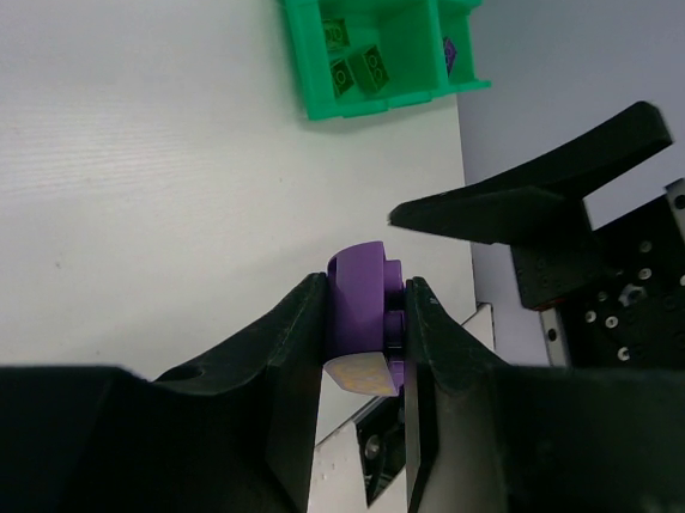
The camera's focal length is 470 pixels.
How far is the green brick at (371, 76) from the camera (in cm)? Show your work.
True span ≈ 4.6 cm
Endpoints: (361, 51), (377, 91)
Span in pixels = √((377 − 361)² + (91 − 51)²) = 43 px
Distance from the camera = focal length × true span ÷ span in pixels = 470 × 4.6 ÷ 43 = 50.3 cm
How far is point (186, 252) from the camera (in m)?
0.377
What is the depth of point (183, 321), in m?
0.376
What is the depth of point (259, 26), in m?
0.429
